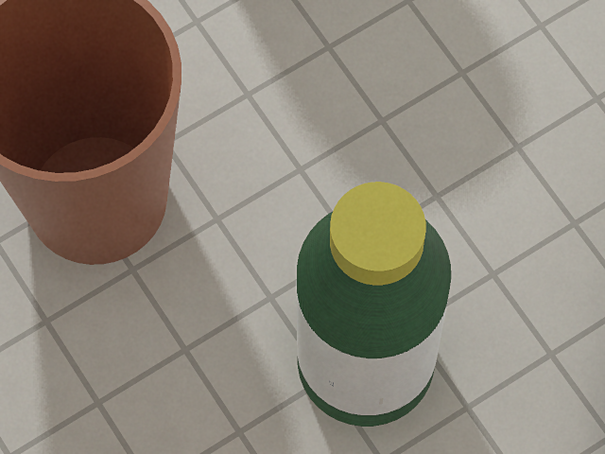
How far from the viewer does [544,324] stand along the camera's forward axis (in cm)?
79.7

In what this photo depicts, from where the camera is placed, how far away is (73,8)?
74.0 centimetres

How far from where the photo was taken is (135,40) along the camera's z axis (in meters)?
0.74

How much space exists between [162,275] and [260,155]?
6.2 cm

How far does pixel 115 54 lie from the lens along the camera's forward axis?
0.76 meters

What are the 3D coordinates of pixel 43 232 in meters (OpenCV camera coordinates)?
(-0.095, 0.002, 0.778)

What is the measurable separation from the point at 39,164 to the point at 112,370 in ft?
0.28

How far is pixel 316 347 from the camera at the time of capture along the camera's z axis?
28.42 inches

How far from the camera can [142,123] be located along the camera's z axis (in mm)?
795

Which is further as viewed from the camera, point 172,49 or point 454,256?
point 454,256

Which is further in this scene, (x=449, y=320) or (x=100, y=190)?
(x=449, y=320)

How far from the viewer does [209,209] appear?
2.670 ft

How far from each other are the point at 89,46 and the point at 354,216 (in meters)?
0.15

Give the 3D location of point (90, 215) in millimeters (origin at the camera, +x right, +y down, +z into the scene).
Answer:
(-74, -4, 740)

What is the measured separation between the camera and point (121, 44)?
0.76 m

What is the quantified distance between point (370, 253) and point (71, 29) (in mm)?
159

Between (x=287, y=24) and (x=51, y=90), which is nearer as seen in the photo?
(x=51, y=90)
